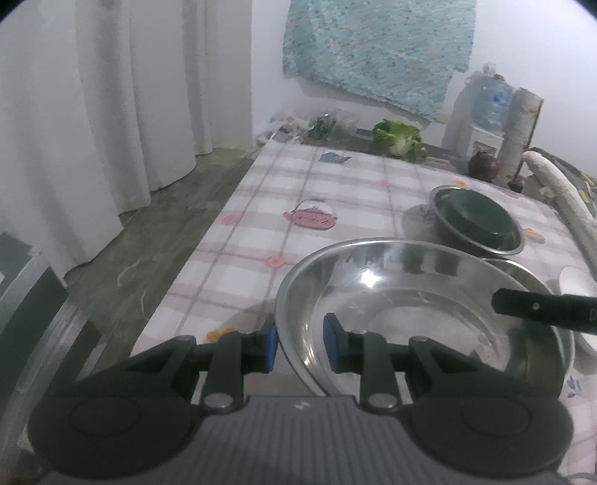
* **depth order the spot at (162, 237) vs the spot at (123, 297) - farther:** spot at (162, 237)
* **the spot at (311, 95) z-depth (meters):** 1.934
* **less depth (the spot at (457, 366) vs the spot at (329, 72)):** spot at (457, 366)
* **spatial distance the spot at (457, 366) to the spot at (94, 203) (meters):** 1.214
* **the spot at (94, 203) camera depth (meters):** 0.879
